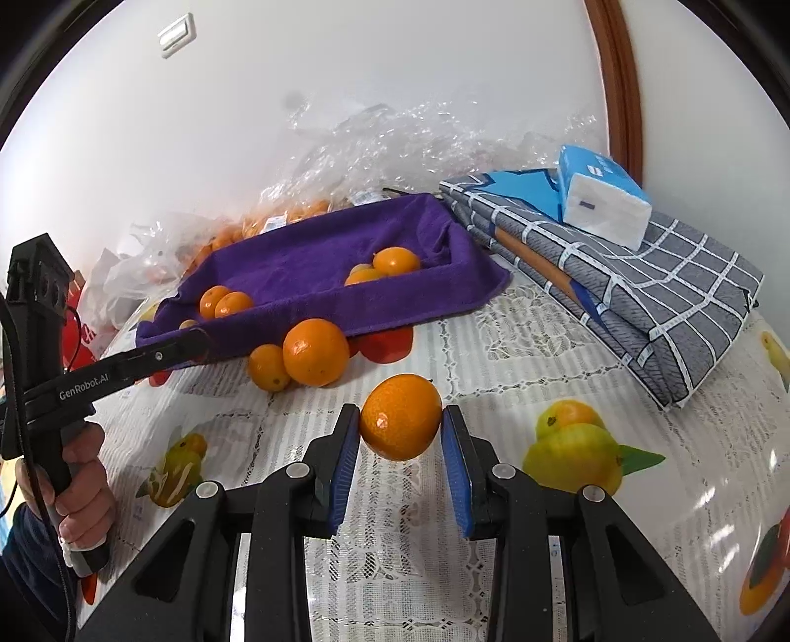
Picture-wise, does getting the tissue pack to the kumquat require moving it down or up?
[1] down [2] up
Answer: 1
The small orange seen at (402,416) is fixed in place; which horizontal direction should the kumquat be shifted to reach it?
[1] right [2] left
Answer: 1
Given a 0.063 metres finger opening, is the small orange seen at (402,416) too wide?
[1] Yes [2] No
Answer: 2
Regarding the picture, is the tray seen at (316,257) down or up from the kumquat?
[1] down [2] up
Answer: 2
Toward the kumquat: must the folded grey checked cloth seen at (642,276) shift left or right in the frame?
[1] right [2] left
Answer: 2
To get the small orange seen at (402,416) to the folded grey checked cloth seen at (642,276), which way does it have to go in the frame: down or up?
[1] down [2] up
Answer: 2
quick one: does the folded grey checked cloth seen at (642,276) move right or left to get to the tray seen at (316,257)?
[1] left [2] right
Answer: 1
